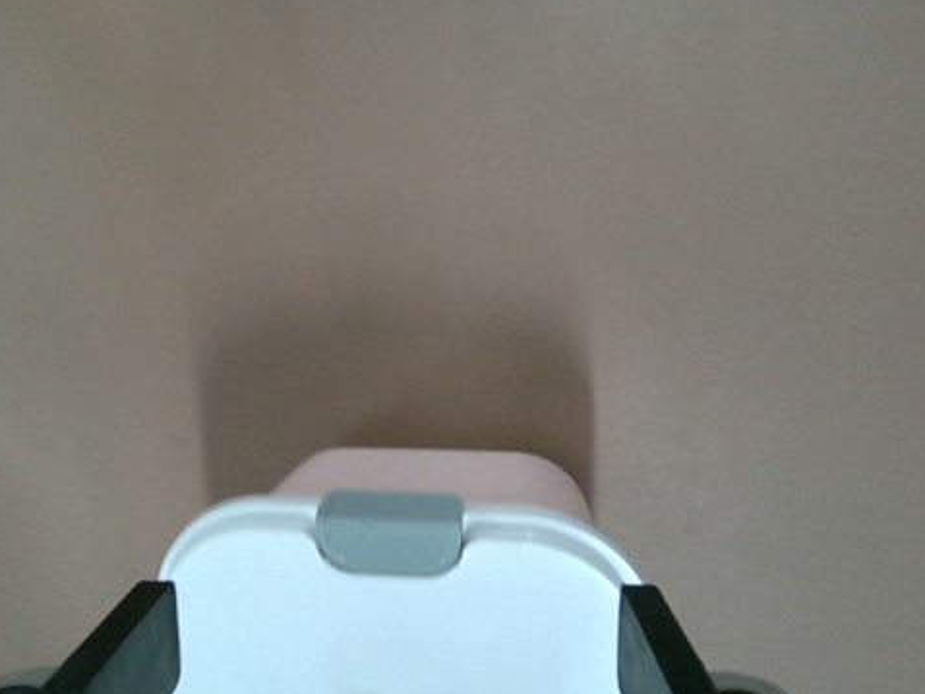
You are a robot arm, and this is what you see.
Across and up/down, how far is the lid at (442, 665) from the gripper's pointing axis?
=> right: 0.8 centimeters; down: 10.4 centimeters
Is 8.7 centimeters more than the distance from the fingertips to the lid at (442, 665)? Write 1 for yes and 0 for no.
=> 0
